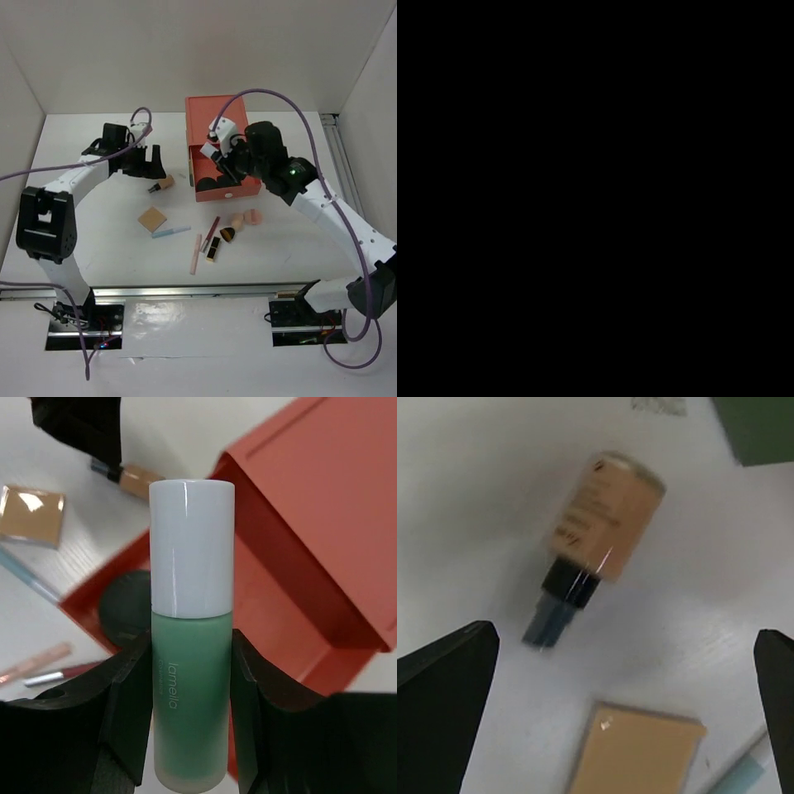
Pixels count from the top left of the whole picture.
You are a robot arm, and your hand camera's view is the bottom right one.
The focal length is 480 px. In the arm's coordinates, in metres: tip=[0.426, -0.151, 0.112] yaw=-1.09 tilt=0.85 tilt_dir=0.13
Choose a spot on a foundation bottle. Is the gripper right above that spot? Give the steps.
Foundation bottle: at (604, 524)
Going straight down, the gripper lands at: (572, 606)
Offset right in the picture ≈ 0.013 m
Offset up in the picture ≈ 0.036 m
Picture right, in the arm's axes = (cos(yaw), sin(yaw)) = (cos(-1.09), sin(-1.09)) = (0.462, -0.887)
Picture up, in the arm's axes = (-sin(yaw), cos(yaw)) = (0.887, 0.462)
Move = offset right × picture right + offset up × picture up = 0.013 × (0.462, -0.887) + 0.036 × (0.887, 0.462) = (0.038, 0.005) m
Target = tip + move = (0.426, -0.151) + (0.038, 0.005) = (0.464, -0.146) m
Distance to move = √(0.038² + 0.005²) = 0.038 m
Lined up (within 0.02 m)? 0.038 ≥ 0.02, so no
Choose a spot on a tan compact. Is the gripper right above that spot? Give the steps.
Tan compact: at (630, 768)
Going straight down, the gripper lands at: (572, 606)
Offset right in the picture ≈ 0.036 m
Offset up in the picture ≈ -0.092 m
Picture right, in the arm's axes = (cos(yaw), sin(yaw)) = (cos(-1.09), sin(-1.09)) = (0.462, -0.887)
Picture up, in the arm's axes = (-sin(yaw), cos(yaw)) = (0.887, 0.462)
Move = offset right × picture right + offset up × picture up = 0.036 × (0.462, -0.887) + (-0.092) × (0.887, 0.462) = (-0.065, -0.074) m
Target = tip + move = (0.426, -0.151) + (-0.065, -0.074) = (0.361, -0.225) m
Distance to move = √((-0.065)² + (-0.074)²) = 0.098 m
Lined up (within 0.02 m)? 0.098 ≥ 0.02, so no
